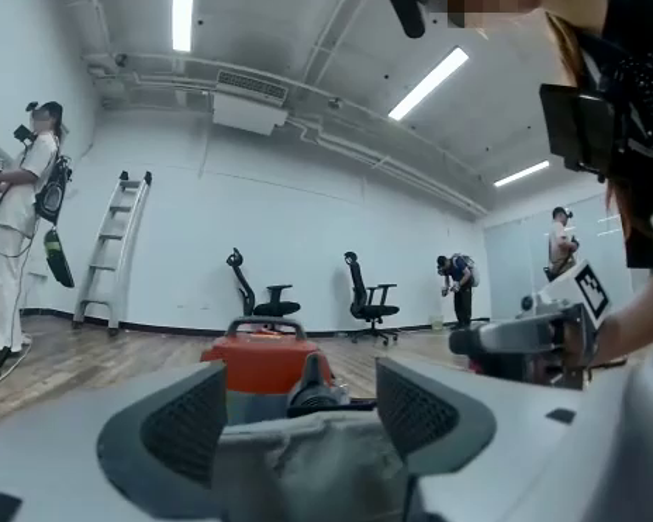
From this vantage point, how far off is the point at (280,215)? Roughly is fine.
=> About 2.9 meters from the camera.
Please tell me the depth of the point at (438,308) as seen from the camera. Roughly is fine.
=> Maybe 4.2 meters.
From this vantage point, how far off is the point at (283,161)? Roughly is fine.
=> The camera is 3.1 meters from the point at (283,161).
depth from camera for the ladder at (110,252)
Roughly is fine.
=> 1.8 meters.
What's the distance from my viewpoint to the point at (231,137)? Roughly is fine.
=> I'd say 2.8 meters.
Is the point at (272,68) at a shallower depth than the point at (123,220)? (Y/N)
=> N
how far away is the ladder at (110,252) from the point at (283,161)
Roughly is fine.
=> Around 2.7 meters.
